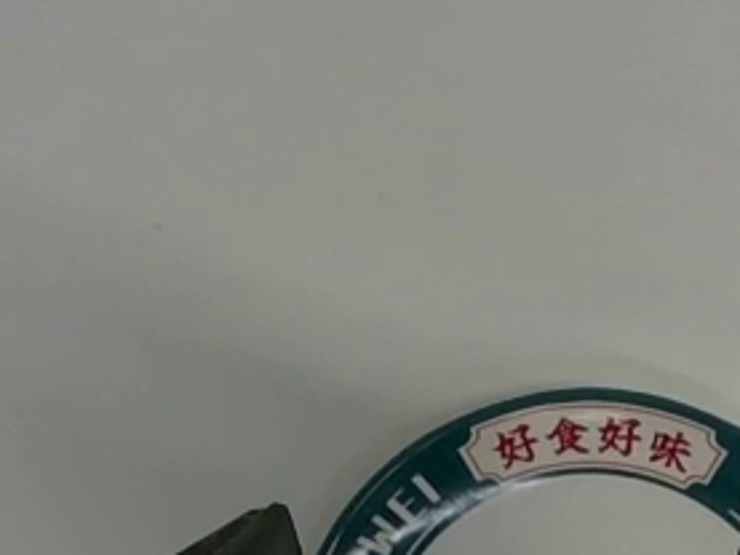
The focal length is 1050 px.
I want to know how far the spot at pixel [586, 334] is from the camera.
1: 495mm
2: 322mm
2
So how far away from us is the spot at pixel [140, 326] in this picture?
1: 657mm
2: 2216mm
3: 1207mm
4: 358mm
4
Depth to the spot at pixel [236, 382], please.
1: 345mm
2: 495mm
1
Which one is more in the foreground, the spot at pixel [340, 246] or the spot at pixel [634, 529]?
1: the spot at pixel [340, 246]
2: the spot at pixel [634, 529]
2
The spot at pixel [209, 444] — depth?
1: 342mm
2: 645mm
1
